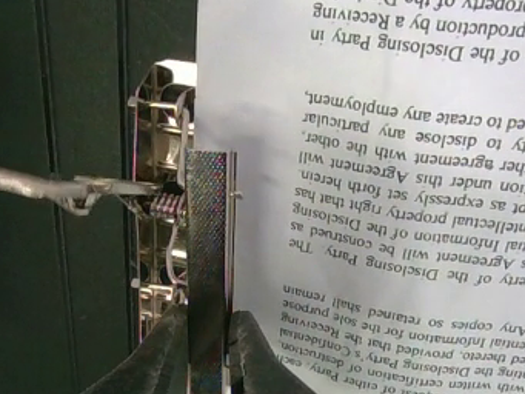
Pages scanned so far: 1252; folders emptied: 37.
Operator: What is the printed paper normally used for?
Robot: It is used to set out the written terms of an agreement.
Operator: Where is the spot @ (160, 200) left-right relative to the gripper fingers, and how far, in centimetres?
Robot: Something like 1.3 cm left.
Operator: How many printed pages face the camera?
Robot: Just one
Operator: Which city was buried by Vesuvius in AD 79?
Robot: Pompeii was buried when Vesuvius erupted in AD 79.
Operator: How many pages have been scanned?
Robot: So far, 1252 pages have been scanned.
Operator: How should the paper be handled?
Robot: Gently, without creasing or tearing it
